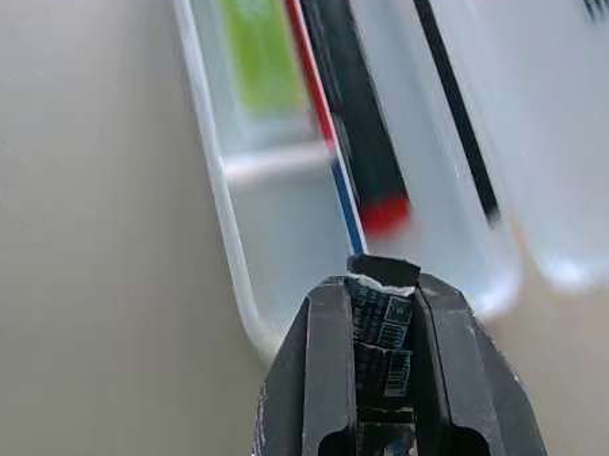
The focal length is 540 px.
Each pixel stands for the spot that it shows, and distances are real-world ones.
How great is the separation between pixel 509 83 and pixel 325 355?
0.135 meters

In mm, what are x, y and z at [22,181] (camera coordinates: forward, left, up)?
(168, 86, 14)

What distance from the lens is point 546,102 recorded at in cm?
18.8

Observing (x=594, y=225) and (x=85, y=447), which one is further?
(x=594, y=225)

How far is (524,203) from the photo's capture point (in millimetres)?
176

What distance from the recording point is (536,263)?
0.598 feet

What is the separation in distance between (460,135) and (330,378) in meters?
0.122

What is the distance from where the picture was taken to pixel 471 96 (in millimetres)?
178

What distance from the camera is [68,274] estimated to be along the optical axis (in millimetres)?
160

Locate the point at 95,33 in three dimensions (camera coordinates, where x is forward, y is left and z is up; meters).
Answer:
(0.188, 0.070, 0.065)

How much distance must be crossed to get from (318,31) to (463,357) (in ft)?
0.430

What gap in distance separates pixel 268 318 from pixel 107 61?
102 millimetres

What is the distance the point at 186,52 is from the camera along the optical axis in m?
0.190

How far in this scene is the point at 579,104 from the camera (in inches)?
7.55

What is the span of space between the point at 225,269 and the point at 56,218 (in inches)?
2.07

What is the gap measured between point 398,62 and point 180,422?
0.142 metres

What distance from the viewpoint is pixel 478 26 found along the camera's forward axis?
0.181 m

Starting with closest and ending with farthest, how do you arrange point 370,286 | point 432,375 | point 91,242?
point 432,375
point 370,286
point 91,242

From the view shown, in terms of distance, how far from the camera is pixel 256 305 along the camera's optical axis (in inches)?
6.42

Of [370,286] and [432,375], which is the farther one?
[370,286]

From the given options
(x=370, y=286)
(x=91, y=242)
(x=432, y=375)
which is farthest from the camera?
(x=91, y=242)

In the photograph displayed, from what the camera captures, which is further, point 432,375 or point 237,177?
point 237,177

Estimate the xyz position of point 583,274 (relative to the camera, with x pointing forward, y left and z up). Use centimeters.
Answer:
(18.3, -9.9, -1.6)
